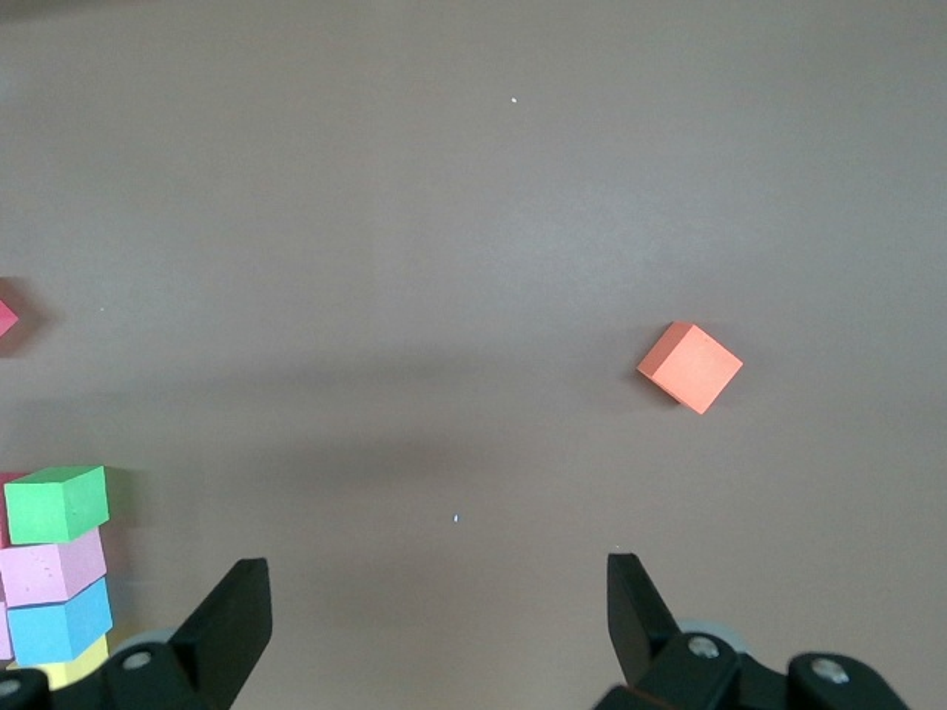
fingers to the orange cube forward along the approach axis:
365 millimeters.
hand lateral shift for the orange cube:
207 millimeters right.
Aim at the orange cube image vertical direction:
Up.
